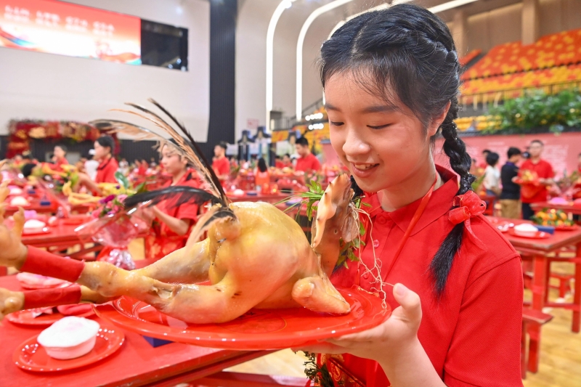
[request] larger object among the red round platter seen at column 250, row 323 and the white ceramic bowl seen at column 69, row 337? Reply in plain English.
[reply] In actual size, the bigger of the white ceramic bowl seen at column 69, row 337 and the red round platter seen at column 250, row 323 is the red round platter.
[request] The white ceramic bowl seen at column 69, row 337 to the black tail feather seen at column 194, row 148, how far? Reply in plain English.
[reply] The segment joining the white ceramic bowl seen at column 69, row 337 and the black tail feather seen at column 194, row 148 has a length of 47.3 cm.
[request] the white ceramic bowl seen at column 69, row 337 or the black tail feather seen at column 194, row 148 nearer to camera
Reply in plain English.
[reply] Of the white ceramic bowl seen at column 69, row 337 and the black tail feather seen at column 194, row 148, the lower depth value goes to the black tail feather.
